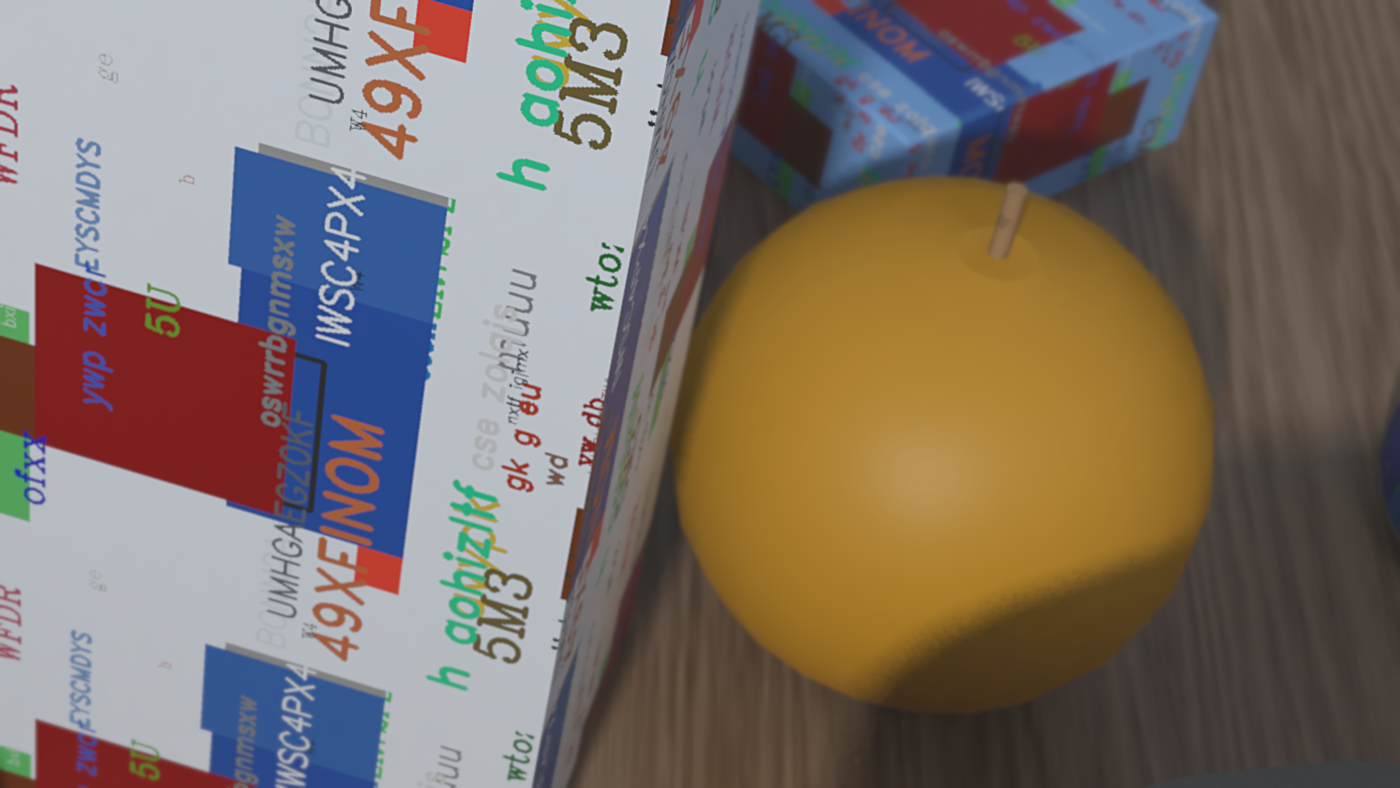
Comparing point (570, 266) and point (1110, 124), the more distant object is point (1110, 124).
Point (866, 58) lies at roughly 17.0 inches from the camera.
The distance from the camera to point (917, 63) exceeds that to point (328, 150) by 6.9 inches.
Point (485, 114) is at a depth of 9.9 inches.
Looking through the camera, point (1125, 567) is about 13.3 inches away.
The actual distance between point (1110, 124) and point (570, 266) is close to 8.5 inches.
Point (328, 150) lies at a distance from point (917, 63) of about 7.5 inches.
Point (866, 58) lies at a distance from point (1125, 567) of about 4.8 inches.
